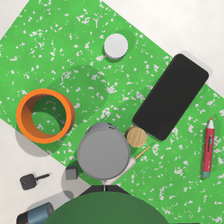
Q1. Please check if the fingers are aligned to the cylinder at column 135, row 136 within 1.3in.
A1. no

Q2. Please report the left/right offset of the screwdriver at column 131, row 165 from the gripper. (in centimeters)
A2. 5.2 right

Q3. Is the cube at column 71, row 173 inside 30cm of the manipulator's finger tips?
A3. yes

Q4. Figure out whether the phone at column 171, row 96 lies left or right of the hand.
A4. right

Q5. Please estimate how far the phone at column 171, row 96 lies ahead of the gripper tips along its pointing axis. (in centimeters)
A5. 20.7

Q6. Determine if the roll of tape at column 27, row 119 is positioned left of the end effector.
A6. yes

